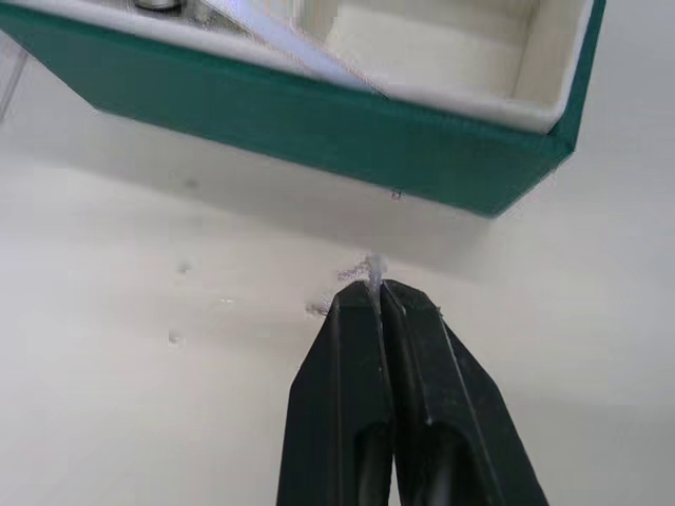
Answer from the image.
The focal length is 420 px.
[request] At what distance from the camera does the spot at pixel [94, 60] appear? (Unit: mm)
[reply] It's 127 mm away.
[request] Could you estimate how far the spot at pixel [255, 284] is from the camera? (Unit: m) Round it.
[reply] That's 0.16 m.
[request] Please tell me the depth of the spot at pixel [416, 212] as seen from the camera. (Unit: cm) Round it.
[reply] 16 cm.
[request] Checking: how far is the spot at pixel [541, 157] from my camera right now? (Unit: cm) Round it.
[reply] Estimated at 10 cm.
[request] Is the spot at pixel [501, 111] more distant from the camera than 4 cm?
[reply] yes
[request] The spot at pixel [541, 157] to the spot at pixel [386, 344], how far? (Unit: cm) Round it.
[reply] About 6 cm.
